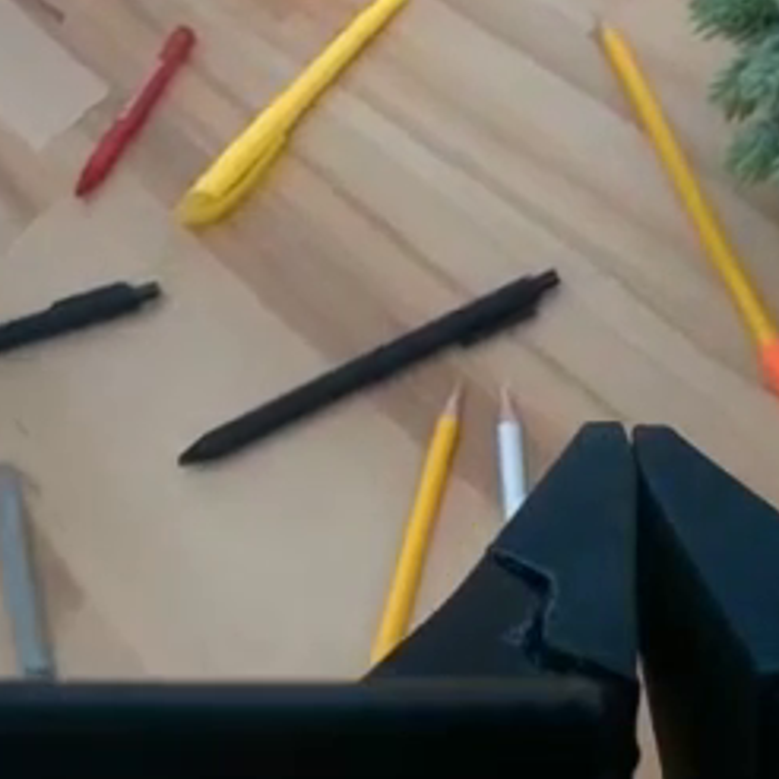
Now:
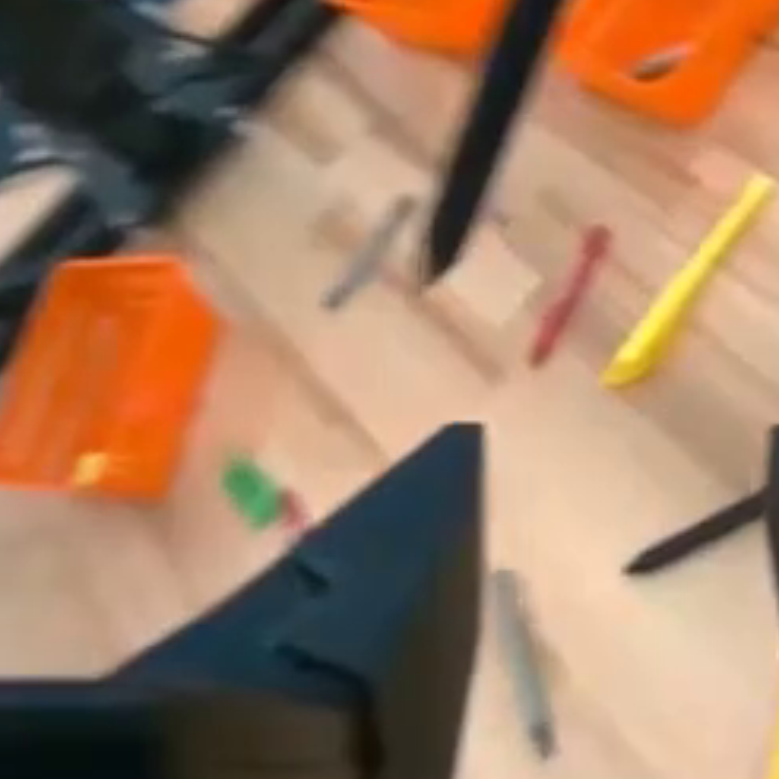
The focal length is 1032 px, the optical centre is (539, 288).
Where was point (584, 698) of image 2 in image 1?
[100, 627]
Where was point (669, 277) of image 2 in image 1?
[273, 93]
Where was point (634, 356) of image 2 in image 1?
[218, 186]
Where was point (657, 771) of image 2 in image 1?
hidden
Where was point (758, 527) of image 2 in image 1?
[364, 402]
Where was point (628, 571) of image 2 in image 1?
[186, 461]
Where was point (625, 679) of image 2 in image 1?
[166, 602]
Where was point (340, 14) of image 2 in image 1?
out of view
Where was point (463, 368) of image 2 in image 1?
out of view
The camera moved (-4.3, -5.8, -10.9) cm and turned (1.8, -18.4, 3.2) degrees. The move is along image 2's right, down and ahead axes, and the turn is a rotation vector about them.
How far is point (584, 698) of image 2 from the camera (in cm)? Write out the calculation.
Match in image 1: (100, 627)
Lens distortion: small
With the camera's turn undone = (100, 627) rotated by (-1.8, 18.4, -3.2) degrees = (471, 650)
Parallax in x = 471 − 584 = -113 px
Pixels from centre = 471 − 539 = -68 px
Depth = (focal length × move right − pixels from centre × move ahead) ÷ parallax = (1032 × (-4.3) − (-68) × (-10.9)) ÷ (-113) = (-4437.6 − 741.2) ÷ (-113) = -5178.8 ÷ (-113) = 45.8 cm
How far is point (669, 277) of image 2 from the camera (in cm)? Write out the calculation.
Match in image 1: (273, 93)
Lens distortion: small
With the camera's turn undone = (273, 93) rotated by (-1.8, 18.4, -3.2) degrees = (601, 138)
Parallax in y = 138 − 277 = -139 px
Pixels from centre = 138 − 288 = -150 px
Depth = (focal length × move down − pixels from centre × move ahead) ÷ parallax = (1032 × (-5.8) − (-150) × (-10.9)) ÷ (-139) = (-5985.6 − 1635) ÷ (-139) = -7620.6 ÷ (-139) = 54.8 cm
